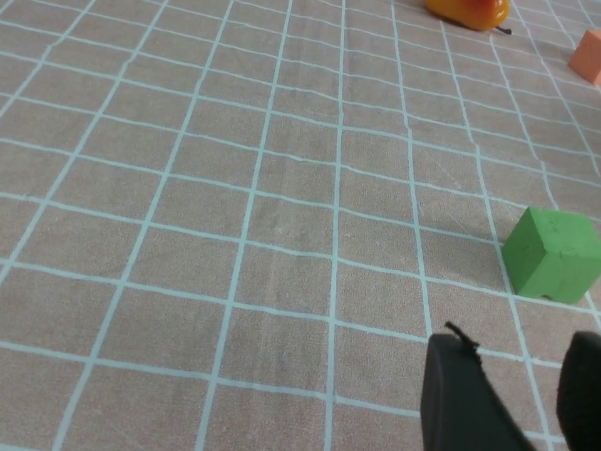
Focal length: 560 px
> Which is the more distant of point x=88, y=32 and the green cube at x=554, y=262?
Point x=88, y=32
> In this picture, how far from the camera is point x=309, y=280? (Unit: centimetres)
26.3 centimetres
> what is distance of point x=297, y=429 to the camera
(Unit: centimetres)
20.9 centimetres
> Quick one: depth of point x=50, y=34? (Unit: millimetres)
370 millimetres
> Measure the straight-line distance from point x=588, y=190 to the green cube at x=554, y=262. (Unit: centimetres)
13.5 centimetres
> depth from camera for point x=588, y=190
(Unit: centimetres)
36.9 centimetres
